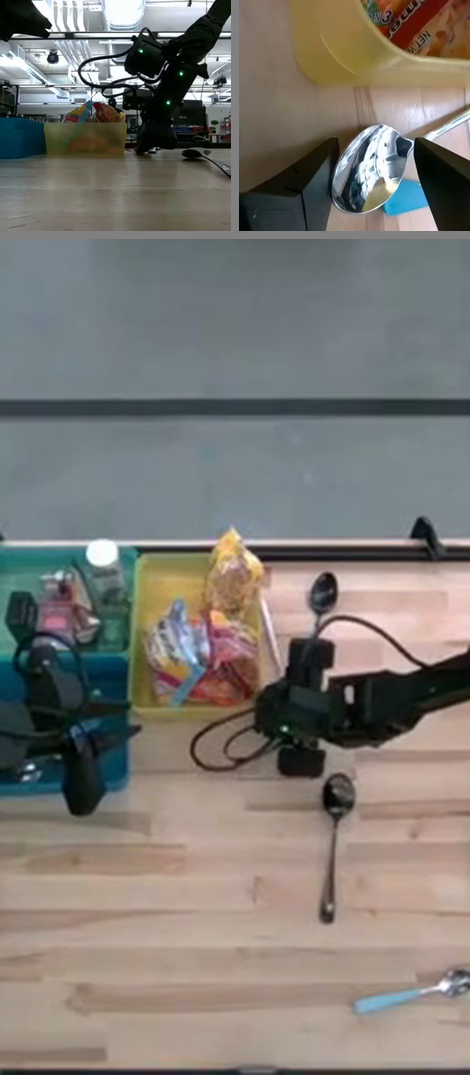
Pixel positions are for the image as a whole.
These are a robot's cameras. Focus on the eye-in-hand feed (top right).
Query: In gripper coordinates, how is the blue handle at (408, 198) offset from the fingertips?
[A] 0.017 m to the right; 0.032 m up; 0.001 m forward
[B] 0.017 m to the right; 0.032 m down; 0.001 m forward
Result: B
